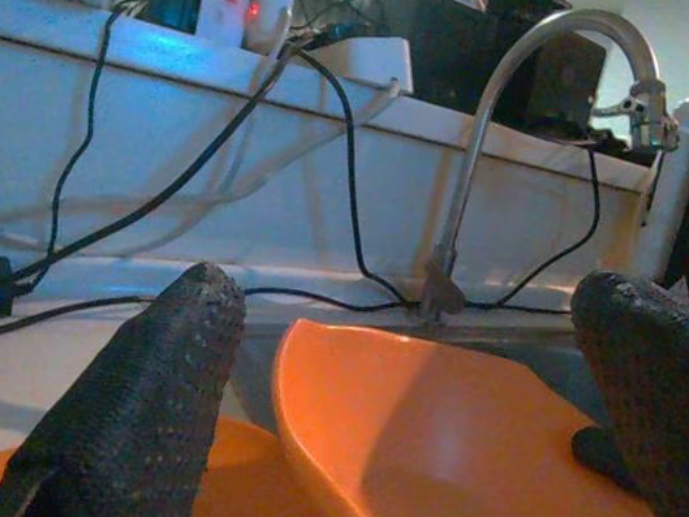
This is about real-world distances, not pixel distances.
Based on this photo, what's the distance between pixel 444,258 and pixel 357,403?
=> about 33.6 centimeters
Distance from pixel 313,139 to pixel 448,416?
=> about 31.5 centimeters
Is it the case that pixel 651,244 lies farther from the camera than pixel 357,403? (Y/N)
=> Y
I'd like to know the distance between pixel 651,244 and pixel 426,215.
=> about 33.2 centimeters
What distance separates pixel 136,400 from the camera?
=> about 6.3 centimeters
